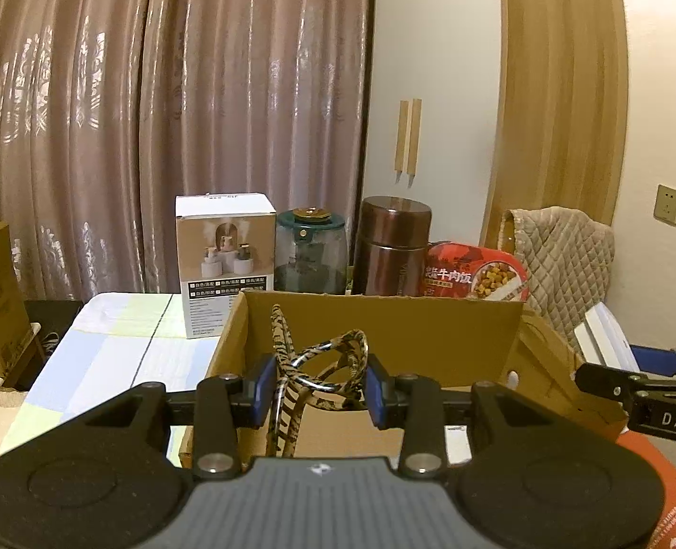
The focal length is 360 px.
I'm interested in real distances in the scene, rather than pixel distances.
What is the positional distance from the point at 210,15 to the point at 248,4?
153 millimetres

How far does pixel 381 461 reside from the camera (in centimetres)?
6.1

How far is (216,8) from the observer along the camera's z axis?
3.358 feet

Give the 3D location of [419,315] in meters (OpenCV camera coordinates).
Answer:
(0.089, 0.045, 0.379)

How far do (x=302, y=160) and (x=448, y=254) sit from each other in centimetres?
90.0

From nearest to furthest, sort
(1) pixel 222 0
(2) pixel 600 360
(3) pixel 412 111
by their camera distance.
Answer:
(2) pixel 600 360 → (3) pixel 412 111 → (1) pixel 222 0

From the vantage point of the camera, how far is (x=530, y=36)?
523 millimetres

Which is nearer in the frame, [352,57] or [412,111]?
[412,111]

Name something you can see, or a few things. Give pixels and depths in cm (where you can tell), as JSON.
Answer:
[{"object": "cardboard box", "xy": [377, 325], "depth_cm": 38.0}, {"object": "tiger-striped hair clip", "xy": [325, 363]}]

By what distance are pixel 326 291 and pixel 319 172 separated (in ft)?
3.18

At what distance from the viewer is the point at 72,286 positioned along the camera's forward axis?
128.2cm

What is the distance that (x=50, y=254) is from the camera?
3.861ft

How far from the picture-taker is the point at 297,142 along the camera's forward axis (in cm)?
127.2

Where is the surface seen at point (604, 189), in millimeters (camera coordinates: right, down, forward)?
(714, -225, 728)

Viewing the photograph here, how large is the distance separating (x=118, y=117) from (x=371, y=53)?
101.5 cm

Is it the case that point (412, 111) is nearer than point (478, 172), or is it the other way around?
point (478, 172)

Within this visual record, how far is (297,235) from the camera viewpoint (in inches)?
19.02

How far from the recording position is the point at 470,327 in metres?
0.39
